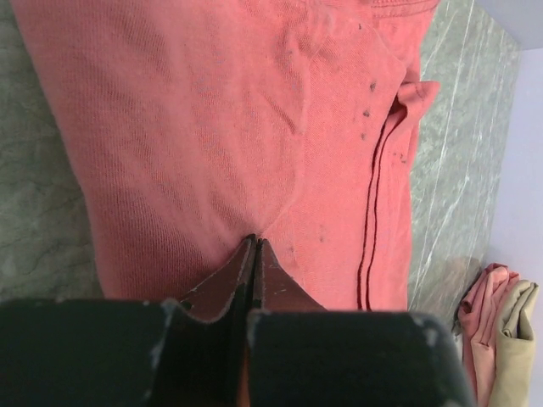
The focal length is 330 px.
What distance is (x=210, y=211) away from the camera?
0.122 meters

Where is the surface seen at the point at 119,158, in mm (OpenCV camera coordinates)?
(-42, -13, 92)

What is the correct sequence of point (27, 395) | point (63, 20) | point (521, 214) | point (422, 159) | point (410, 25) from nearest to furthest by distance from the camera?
point (27, 395) → point (63, 20) → point (410, 25) → point (422, 159) → point (521, 214)

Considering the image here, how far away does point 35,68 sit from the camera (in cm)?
8.1

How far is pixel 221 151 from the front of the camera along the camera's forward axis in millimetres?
123

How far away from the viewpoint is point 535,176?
601mm

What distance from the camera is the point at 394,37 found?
207 millimetres

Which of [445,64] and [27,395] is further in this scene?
[445,64]

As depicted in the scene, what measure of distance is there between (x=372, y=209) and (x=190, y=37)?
169 mm

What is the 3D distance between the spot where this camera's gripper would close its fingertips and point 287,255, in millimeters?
24

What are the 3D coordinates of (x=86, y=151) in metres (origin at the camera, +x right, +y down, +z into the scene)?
(-0.049, -0.015, 0.088)

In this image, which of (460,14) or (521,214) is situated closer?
(460,14)

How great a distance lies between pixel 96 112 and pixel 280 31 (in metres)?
0.084

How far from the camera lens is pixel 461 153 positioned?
0.395 metres

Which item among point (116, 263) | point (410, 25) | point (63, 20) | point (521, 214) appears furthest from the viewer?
point (521, 214)

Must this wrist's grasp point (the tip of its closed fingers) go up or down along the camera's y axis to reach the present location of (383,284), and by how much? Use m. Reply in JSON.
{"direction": "down", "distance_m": 0.046}

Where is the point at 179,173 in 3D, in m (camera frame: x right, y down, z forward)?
(-0.030, -0.011, 0.109)

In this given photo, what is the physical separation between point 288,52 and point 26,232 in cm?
11.6

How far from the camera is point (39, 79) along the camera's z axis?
8.2cm

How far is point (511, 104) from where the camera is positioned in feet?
1.900

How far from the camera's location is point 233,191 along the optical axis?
130mm

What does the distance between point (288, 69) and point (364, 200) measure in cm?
11.0

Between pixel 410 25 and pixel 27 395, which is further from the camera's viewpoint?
pixel 410 25

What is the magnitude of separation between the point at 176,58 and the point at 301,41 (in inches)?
2.60

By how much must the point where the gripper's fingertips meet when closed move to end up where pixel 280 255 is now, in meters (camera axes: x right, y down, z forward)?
(0.011, 0.007, 0.013)

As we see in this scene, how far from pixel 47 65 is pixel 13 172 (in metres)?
0.030

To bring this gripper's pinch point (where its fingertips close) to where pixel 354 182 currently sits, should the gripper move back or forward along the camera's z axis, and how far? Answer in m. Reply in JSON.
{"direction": "forward", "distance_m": 0.058}
